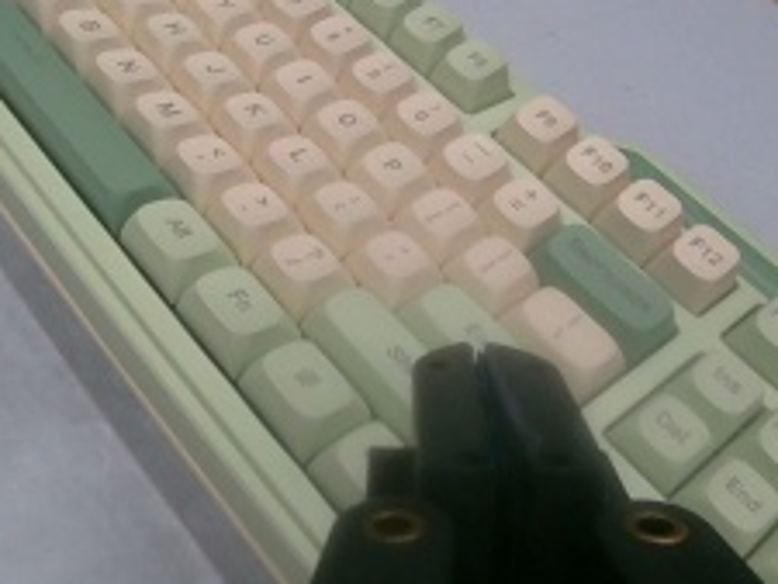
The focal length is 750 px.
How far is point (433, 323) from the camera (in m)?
0.16
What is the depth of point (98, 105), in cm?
18.2
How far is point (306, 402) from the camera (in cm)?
14.6
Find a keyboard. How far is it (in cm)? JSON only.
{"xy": [309, 205], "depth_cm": 17.7}
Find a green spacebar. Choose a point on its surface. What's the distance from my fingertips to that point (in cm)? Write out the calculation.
Where the fingertips would meet: at (476, 430), depth ~ 11.2 cm
Green spacebar: at (105, 167), depth ~ 16.9 cm
Ahead = object depth - fingertip depth = 16.9 - 11.2 = 5.7 cm
Right of the fingertips ~ -7.9 cm
Down from the fingertips ~ -5.6 cm
Straight-line distance = sqrt(ahead**2 + right**2 + down**2) = sqrt(5.7**2 + (-7.9)**2 + (-5.6)**2) = 11.2 cm
